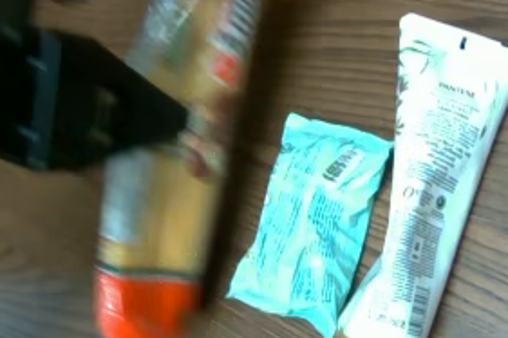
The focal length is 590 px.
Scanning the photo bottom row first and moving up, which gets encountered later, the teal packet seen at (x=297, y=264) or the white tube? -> the white tube
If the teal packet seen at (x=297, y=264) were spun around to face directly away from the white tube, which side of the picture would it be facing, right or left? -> left
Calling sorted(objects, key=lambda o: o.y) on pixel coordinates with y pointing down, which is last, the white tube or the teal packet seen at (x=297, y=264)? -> the teal packet
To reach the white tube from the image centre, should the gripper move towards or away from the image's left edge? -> away from
